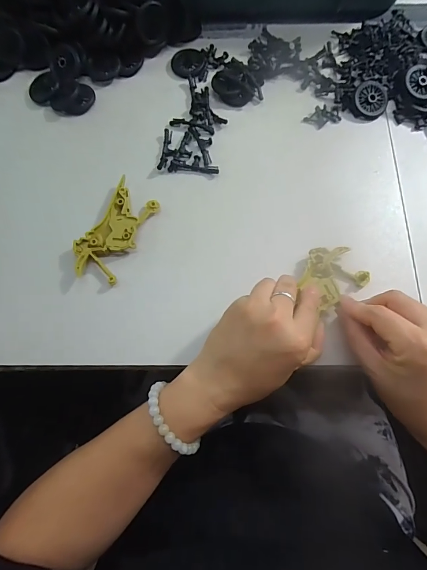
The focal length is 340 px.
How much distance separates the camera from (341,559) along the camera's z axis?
0.355 m

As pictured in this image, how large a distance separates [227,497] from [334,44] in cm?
52.9

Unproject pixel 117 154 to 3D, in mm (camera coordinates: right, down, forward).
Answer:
(-102, -139, 364)

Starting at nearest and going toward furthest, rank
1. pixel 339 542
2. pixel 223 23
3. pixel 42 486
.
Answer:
1. pixel 42 486
2. pixel 339 542
3. pixel 223 23

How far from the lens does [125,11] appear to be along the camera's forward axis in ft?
1.183

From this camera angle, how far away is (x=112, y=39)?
373 mm

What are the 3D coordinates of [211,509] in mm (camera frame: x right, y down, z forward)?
(-2, 244, 366)

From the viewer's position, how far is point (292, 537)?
1.219 feet

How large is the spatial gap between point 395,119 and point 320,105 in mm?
81

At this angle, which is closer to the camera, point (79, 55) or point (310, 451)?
point (79, 55)

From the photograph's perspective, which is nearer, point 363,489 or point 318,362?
point 318,362

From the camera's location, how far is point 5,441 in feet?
1.449

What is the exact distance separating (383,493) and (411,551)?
0.054 metres

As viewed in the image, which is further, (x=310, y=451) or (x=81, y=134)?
(x=310, y=451)

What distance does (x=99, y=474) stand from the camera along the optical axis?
0.810ft

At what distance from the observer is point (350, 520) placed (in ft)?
1.229

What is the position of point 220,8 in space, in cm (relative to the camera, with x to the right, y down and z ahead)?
(0.8, -33.5, 41.5)

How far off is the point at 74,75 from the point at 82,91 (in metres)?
0.026

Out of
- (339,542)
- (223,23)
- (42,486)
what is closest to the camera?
(42,486)

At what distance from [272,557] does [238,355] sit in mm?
271

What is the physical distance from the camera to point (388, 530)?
358 millimetres

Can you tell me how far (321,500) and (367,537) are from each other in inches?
2.10

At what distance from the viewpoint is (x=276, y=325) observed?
228 millimetres
